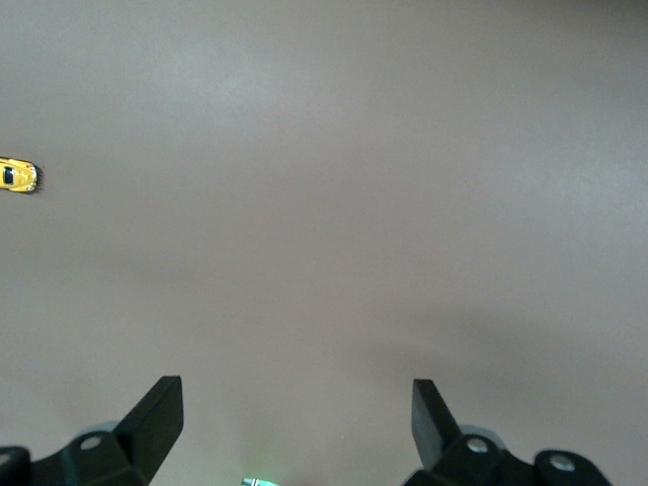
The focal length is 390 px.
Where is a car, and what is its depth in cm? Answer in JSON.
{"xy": [18, 175], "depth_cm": 57.0}
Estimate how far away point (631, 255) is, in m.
0.54
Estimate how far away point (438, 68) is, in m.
0.52
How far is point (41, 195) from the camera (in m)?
0.59
